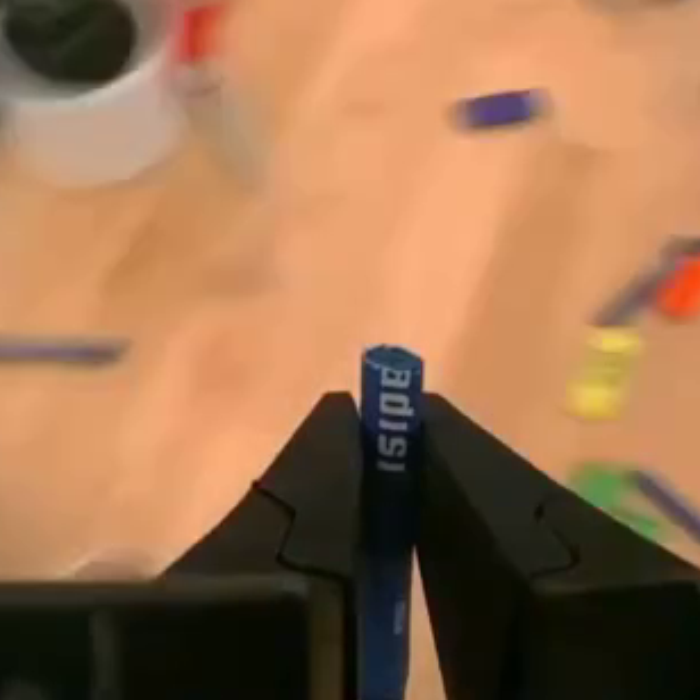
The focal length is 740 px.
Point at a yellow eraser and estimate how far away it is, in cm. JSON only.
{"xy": [596, 389], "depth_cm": 38.7}
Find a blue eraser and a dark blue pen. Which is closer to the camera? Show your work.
Blue eraser: pixel (510, 107), depth ≈ 46.6 cm
Dark blue pen: pixel (389, 364), depth ≈ 9.5 cm
Compare the depths: 9.5 < 46.6
Closer to the camera: dark blue pen
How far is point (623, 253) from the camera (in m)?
0.425
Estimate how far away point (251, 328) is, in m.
0.391
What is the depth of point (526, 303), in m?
0.407
